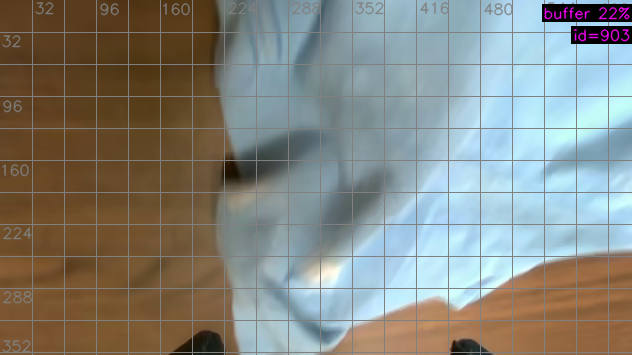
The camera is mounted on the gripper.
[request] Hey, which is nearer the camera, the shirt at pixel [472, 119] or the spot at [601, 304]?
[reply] the shirt at pixel [472, 119]
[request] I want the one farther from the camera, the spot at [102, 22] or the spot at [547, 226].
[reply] The more distant is the spot at [547, 226].
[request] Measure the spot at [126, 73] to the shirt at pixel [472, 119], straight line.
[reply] Estimated: 12.3 cm.
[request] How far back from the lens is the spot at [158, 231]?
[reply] About 18.6 cm from the camera.
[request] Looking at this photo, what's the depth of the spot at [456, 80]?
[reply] Its depth is about 15.3 cm.
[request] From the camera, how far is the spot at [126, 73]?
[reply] Depth: 15.0 cm.
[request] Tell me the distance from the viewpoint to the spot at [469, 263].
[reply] 20.2 cm, roughly.
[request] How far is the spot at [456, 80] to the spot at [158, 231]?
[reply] Somewhere around 13.4 cm.
